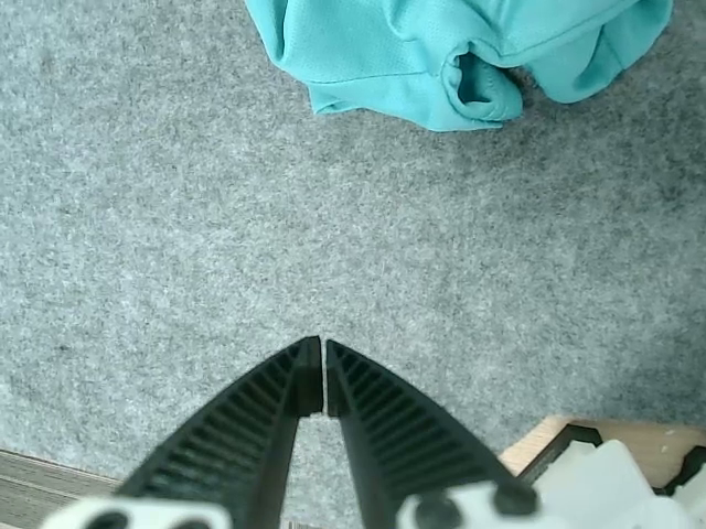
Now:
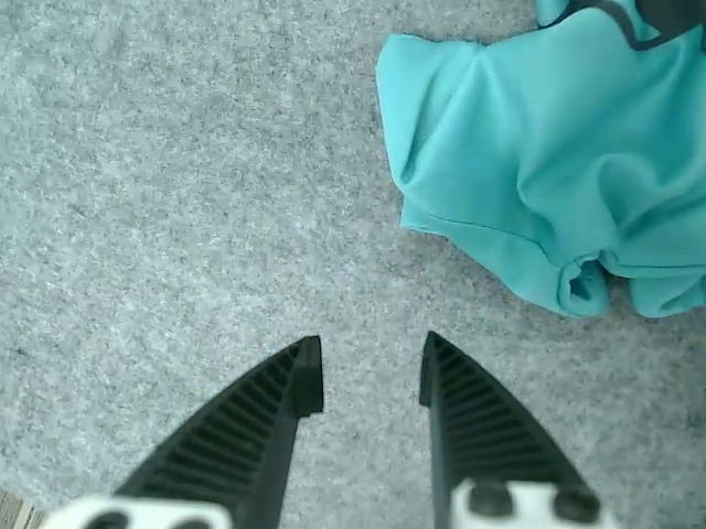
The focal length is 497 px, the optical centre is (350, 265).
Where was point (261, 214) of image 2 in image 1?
[202, 154]
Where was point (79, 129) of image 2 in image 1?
[43, 143]
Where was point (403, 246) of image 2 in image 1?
[327, 133]
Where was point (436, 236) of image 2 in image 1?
[352, 111]
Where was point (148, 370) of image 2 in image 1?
[162, 328]
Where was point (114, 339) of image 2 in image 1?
[127, 311]
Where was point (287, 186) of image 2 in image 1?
[213, 121]
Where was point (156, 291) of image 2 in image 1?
[144, 256]
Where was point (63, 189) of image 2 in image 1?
[48, 197]
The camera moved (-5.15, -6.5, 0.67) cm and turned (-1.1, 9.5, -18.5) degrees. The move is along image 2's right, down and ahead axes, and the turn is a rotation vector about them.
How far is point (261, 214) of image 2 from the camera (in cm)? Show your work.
Same point in image 1: (202, 154)
Lens distortion: small
With the camera's turn undone = (202, 154) rotated by (1.1, -9.5, 18.5) degrees = (156, 79)
Parallax in y = 79 - 214 = -135 px
Pixels from centre = 79 - 265 = -186 px
Depth = (focal length * move down - pixels from centre * move ahead) / parallax = (497 * (-6.5) - (-186) * 0.67) / (-135) = (-3230.5 - (-124.62)) / (-135) = -3105.88 / (-135) = 23.0 cm
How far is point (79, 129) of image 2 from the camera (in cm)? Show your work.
Same point in image 1: (43, 143)
Lens distortion: small
With the camera's turn undone = (43, 143) rotated by (1.1, -9.5, 18.5) degrees = (-19, 0)
Parallax in y = 0 - 129 = -129 px
Pixels from centre = 0 - 265 = -265 px
Depth = (focal length * move down - pixels from centre * move ahead) / parallax = (497 * (-6.5) - (-265) * 0.67) / (-129) = (-3230.5 - (-177.55)) / (-129) = -3052.95 / (-129) = 23.7 cm
